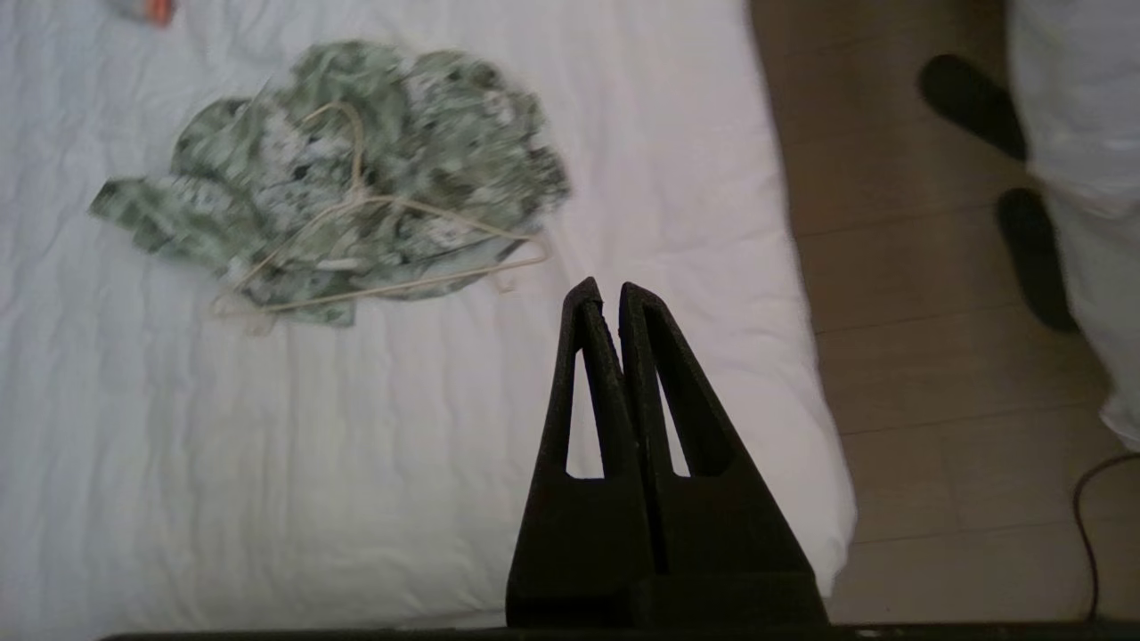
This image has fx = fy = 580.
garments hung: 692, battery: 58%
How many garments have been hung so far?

So far, 692 garments have been hung.

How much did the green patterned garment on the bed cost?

The photo can't show what the garment cost, so I can't tell.

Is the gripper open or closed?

Almost fully closed

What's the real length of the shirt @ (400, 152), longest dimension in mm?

About 505 mm

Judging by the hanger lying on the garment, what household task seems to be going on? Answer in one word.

Laundry

